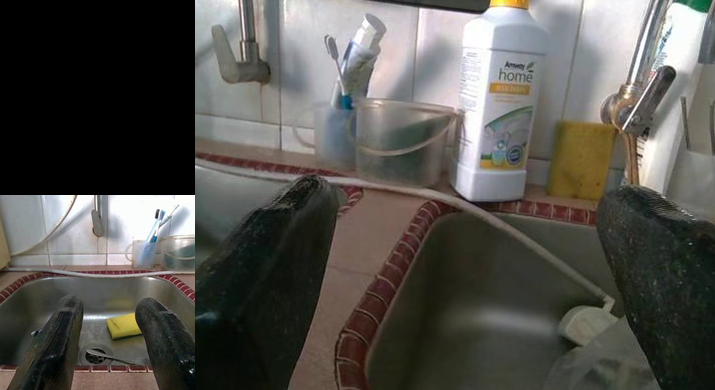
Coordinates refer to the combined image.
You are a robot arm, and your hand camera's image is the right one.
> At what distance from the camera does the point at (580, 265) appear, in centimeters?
approx. 46.3 cm
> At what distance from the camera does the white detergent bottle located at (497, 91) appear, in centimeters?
approx. 40.6 cm
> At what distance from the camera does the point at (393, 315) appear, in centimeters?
approx. 28.0 cm
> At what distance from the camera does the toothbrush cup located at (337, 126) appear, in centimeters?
approx. 47.6 cm
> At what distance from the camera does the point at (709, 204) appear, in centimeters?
approx. 45.3 cm
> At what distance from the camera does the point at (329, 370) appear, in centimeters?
approx. 20.3 cm
